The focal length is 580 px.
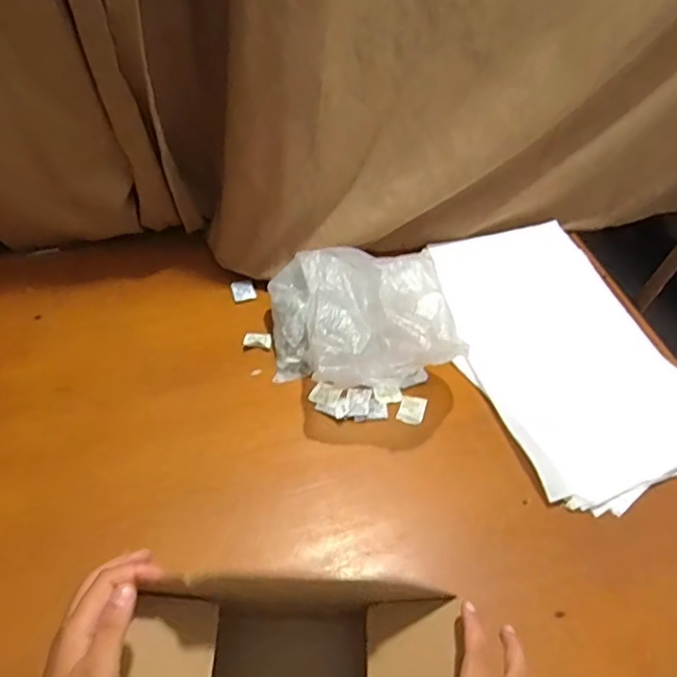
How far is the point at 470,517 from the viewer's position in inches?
23.50

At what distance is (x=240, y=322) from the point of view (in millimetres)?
732

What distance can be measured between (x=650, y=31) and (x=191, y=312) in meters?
0.63

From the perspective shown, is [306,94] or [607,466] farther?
[607,466]

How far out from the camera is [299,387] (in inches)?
26.80

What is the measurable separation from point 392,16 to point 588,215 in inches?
17.90

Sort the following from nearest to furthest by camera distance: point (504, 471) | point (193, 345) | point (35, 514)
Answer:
point (35, 514) → point (504, 471) → point (193, 345)

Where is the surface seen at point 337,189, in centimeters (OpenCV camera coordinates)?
(-0.2, -18.1, 70.6)

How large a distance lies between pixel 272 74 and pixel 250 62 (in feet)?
0.07

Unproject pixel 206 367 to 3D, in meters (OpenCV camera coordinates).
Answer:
(-0.158, 0.034, 0.691)

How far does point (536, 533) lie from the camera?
0.59 meters

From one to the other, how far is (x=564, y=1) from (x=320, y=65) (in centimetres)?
27.6

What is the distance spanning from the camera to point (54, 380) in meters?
0.66

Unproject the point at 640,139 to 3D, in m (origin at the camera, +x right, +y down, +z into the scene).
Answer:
(0.408, -0.269, 0.780)

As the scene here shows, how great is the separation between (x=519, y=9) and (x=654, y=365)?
0.45 m

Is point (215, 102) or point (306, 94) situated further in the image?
point (215, 102)

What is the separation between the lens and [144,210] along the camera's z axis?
74.3cm

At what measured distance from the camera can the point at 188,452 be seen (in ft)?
2.04

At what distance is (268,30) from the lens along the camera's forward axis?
0.52 metres

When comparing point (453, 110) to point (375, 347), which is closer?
point (375, 347)

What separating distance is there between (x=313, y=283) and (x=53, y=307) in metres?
0.34

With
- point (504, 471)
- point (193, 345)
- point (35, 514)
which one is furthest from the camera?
point (193, 345)

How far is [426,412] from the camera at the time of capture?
0.67 m
